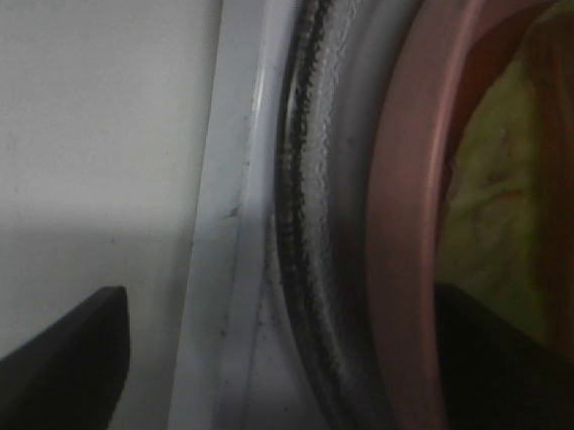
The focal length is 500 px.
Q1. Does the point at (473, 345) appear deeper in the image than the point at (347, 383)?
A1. No

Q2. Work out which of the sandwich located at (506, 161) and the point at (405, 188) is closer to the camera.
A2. The point at (405, 188)

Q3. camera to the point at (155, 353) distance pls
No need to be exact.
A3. 163 mm

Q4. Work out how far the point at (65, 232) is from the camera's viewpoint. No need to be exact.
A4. 145 mm

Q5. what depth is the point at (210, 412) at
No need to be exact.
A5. 125 mm

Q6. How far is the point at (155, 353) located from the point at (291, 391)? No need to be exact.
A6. 51 mm

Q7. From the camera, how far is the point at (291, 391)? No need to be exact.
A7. 135 mm

